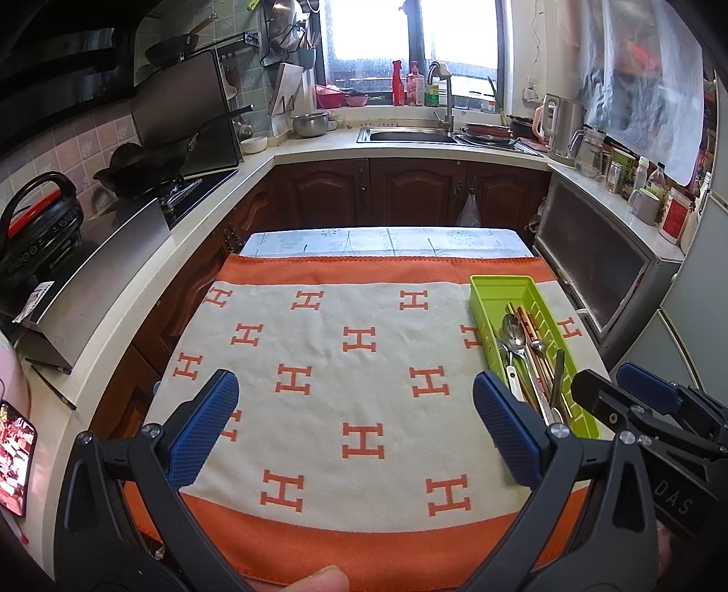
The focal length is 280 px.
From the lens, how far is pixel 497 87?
1.114 m

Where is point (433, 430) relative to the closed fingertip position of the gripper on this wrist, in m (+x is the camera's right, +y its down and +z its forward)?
(0.084, 0.123, 0.139)

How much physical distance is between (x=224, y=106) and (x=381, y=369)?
854 millimetres

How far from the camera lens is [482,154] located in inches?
32.79

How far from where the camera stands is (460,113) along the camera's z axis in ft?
3.831

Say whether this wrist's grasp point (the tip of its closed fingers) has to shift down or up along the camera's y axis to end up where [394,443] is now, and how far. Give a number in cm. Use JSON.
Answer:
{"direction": "down", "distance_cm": 13.2}

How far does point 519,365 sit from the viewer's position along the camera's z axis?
12.52 inches

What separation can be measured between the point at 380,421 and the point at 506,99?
1650 mm

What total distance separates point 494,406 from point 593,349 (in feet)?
1.263

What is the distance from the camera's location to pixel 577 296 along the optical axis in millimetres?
690

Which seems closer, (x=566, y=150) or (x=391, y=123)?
(x=566, y=150)

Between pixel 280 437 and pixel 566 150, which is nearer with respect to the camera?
pixel 280 437

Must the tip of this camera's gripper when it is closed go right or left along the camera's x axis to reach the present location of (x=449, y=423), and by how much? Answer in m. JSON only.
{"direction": "right", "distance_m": 0.103}

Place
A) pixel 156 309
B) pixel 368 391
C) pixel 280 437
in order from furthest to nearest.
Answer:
pixel 156 309, pixel 368 391, pixel 280 437

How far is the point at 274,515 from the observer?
0.652 ft

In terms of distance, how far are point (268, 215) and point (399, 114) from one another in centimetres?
85.9

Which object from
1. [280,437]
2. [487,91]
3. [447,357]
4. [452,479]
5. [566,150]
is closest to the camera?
[452,479]

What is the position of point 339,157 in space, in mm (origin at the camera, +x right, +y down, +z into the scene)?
(-61, -436, 878)

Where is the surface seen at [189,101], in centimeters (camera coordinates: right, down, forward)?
(-54.0, -59.2, 63.2)

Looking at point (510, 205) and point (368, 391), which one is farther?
point (510, 205)

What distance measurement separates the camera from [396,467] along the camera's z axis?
0.791 ft

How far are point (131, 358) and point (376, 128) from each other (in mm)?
1328

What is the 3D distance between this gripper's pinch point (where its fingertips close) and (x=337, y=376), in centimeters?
21.7

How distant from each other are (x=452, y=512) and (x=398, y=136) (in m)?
1.197

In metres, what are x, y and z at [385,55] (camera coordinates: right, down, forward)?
(0.149, -1.215, 1.100)

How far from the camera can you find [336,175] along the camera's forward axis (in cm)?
92.2

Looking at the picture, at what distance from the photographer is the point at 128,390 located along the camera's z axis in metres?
0.302
